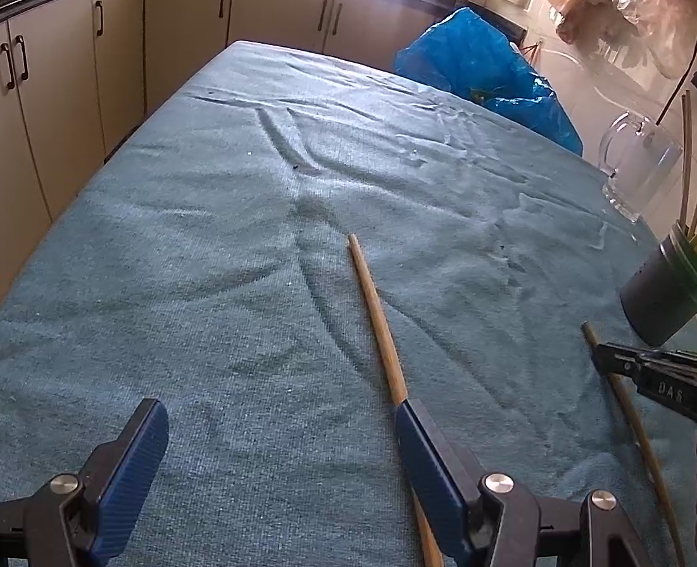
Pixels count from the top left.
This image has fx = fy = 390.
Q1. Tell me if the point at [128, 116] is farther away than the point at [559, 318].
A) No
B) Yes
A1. B) Yes

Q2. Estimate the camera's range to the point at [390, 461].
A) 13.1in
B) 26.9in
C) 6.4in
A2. C) 6.4in

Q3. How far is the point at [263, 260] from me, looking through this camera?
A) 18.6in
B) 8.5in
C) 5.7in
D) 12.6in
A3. B) 8.5in

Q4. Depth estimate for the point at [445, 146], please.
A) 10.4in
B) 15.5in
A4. B) 15.5in

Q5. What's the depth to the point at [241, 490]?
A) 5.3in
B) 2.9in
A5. A) 5.3in

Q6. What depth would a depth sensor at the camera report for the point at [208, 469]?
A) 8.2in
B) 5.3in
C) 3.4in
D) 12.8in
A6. B) 5.3in

